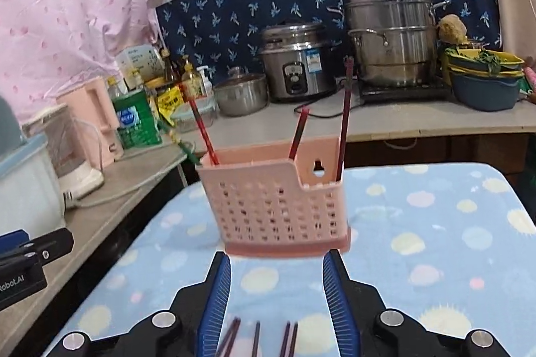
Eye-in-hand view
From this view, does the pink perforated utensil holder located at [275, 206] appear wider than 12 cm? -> yes
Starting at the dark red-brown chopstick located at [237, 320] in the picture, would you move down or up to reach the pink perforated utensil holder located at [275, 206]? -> up
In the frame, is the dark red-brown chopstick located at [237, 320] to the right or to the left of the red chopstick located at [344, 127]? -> left
